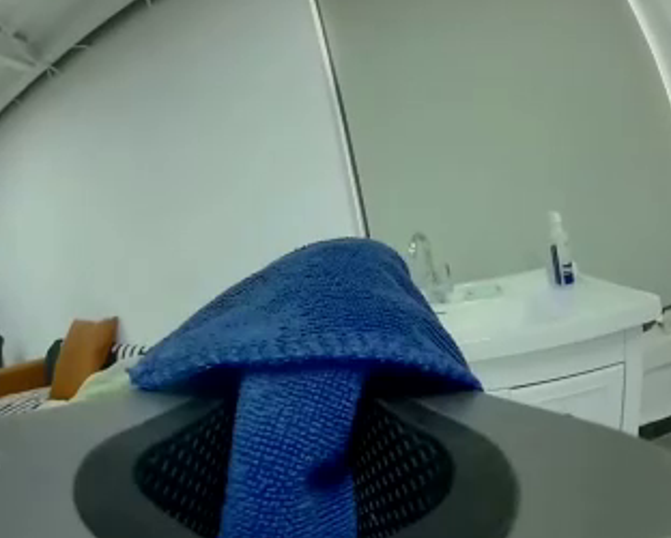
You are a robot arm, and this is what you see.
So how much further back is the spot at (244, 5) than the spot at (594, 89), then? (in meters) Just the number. 0.18
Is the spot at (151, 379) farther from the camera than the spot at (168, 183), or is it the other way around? spot at (168, 183)
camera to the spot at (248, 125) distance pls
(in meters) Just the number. 1.34
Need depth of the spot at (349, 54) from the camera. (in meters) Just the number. 1.31
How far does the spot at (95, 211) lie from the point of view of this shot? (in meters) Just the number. 1.64
